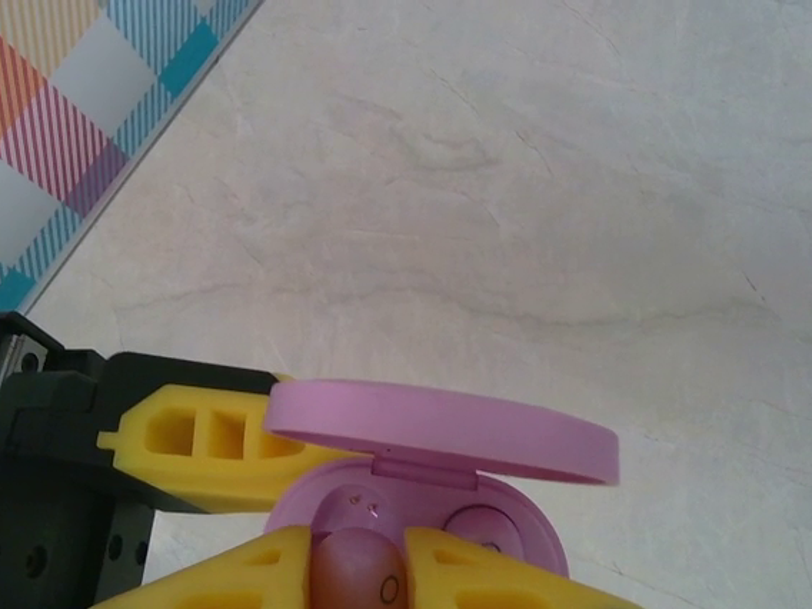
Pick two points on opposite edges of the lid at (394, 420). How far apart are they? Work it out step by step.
Real size ≈ 5.5 cm
Edge pixels: (271, 401), (616, 456)
Apparent size = √((616 − 271)² + (456 − 401)²) = 349 px
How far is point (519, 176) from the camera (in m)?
0.418
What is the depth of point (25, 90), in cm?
52.0
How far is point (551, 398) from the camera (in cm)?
35.8
